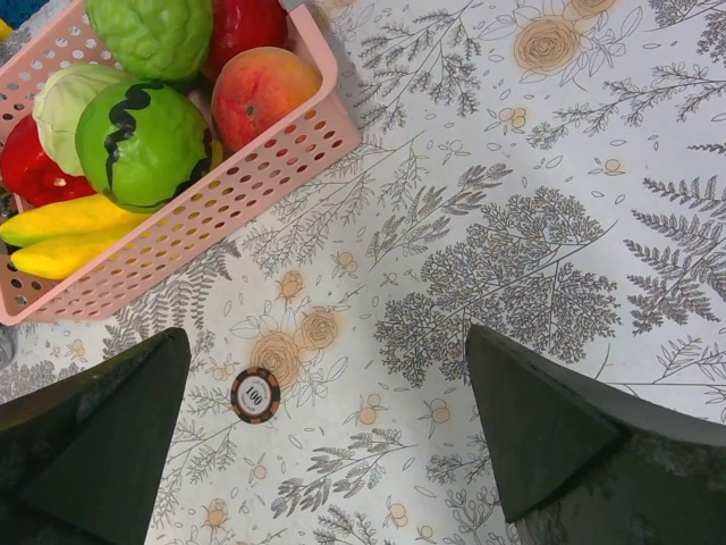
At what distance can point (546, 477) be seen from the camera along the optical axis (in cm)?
9.8

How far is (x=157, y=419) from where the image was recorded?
12.0 centimetres

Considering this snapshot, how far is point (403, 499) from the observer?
306 millimetres

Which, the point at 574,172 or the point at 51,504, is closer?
the point at 51,504

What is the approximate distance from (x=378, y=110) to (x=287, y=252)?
12.2 cm

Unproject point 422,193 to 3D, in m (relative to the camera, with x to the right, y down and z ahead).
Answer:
(0.040, -0.053, 0.337)

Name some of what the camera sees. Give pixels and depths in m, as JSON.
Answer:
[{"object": "food", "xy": [141, 141], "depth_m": 0.268}, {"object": "basket", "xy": [218, 204], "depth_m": 0.330}, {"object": "loose chip", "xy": [256, 394], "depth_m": 0.346}]

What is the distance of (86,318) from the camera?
15.12 inches

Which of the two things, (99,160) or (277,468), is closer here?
(99,160)

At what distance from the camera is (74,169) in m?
0.342

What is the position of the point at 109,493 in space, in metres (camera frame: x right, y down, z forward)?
(-0.051, 0.044, 0.094)

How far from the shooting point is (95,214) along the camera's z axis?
1.154 feet

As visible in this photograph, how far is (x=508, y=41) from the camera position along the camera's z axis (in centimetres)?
33.7

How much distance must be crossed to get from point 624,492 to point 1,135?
513 mm

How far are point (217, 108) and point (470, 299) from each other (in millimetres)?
206

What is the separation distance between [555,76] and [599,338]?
0.548 ft

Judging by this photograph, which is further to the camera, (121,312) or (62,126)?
(121,312)

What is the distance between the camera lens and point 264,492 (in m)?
0.334
